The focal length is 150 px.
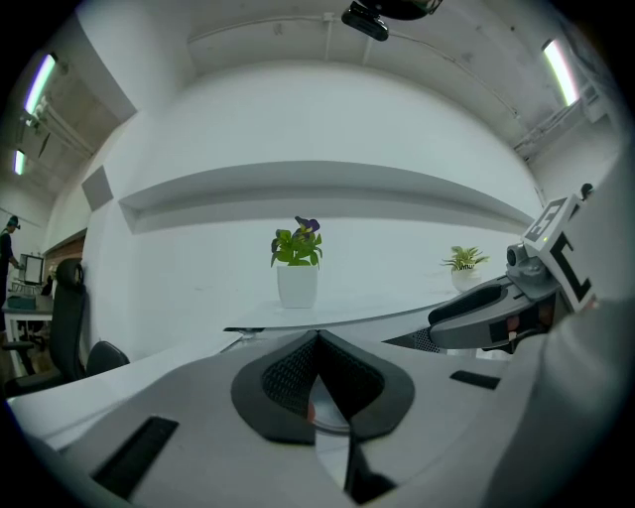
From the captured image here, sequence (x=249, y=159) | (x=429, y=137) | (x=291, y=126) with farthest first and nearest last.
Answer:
(x=429, y=137) → (x=291, y=126) → (x=249, y=159)

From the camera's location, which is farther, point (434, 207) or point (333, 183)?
point (434, 207)

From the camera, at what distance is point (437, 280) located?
0.61 meters

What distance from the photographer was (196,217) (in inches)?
23.08

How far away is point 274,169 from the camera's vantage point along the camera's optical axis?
515mm

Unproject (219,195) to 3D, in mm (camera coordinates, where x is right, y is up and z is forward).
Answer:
(-455, 279, 611)

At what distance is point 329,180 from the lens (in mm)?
600

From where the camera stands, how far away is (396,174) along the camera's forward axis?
0.55 m

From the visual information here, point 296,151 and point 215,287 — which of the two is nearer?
point 296,151

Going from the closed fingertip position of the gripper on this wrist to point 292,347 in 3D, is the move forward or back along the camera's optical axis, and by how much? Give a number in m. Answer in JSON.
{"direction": "back", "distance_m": 0.031}

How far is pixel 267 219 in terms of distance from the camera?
0.60m

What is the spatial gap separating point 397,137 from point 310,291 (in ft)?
2.65

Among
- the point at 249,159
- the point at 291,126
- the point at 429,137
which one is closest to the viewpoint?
the point at 249,159

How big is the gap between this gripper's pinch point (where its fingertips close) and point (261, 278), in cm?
50.3

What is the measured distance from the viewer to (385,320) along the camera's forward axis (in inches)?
6.19

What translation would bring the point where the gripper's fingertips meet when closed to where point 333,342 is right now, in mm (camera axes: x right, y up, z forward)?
(3, -2, -24)

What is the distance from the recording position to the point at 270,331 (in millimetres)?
133

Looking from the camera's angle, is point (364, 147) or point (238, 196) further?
point (238, 196)

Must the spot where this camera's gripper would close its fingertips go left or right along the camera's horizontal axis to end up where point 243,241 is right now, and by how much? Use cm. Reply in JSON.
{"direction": "left", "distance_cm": 30.8}

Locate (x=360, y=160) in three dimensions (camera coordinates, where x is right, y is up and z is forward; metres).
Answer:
(0.169, 0.361, 0.502)

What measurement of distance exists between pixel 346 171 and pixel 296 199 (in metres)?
0.24

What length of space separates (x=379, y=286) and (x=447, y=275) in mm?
413

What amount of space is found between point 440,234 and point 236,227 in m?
0.99

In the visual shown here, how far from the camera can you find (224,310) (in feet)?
1.73

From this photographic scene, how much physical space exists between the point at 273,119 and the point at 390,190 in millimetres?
650

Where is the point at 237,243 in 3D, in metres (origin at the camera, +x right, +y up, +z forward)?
(-0.325, 0.047, 0.579)

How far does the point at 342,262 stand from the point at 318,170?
0.38 meters
